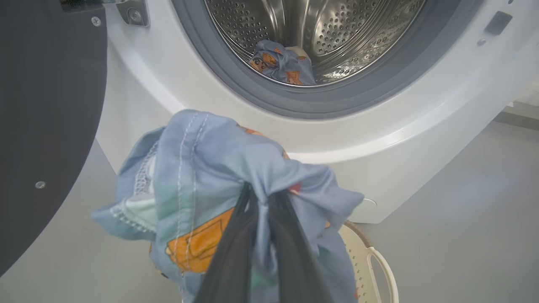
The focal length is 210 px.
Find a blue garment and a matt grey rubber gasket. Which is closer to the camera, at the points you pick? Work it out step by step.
Blue garment: pixel (278, 62), depth ≈ 42.4 cm
Matt grey rubber gasket: pixel (334, 100), depth ≈ 29.5 cm
Comparison: 29.5 < 42.4
Answer: matt grey rubber gasket
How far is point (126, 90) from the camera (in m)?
0.260
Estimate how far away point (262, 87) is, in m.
0.282
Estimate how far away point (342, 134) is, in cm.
33.3
